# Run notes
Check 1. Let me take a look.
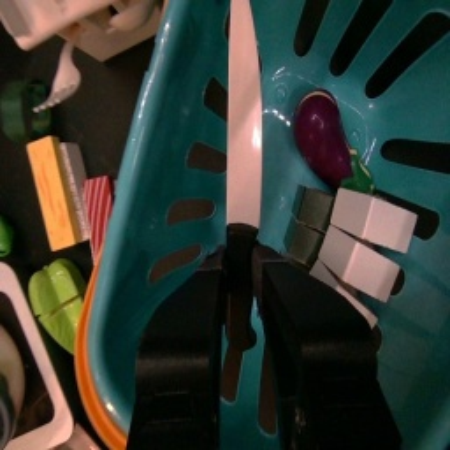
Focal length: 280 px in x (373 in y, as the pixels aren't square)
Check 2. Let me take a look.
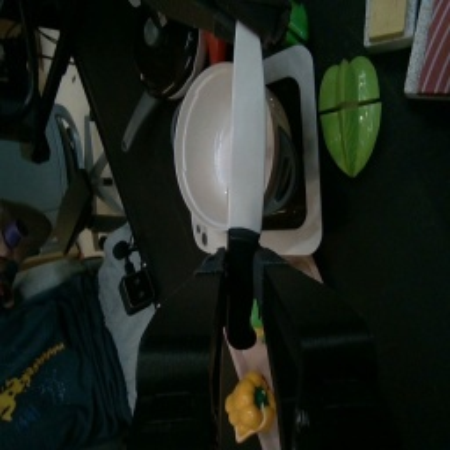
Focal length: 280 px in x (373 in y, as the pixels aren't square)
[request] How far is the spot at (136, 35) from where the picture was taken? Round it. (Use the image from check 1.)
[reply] Approx. 23 centimetres
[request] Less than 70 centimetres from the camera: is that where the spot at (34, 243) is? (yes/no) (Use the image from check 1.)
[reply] Yes
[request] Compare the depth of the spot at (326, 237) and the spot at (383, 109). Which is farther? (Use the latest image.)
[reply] The spot at (326, 237)
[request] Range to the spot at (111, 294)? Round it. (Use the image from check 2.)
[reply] Approx. 68 centimetres
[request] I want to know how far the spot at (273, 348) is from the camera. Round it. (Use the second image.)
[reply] Approx. 11 centimetres
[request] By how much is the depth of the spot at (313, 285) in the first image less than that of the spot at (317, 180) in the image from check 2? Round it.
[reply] 16 centimetres
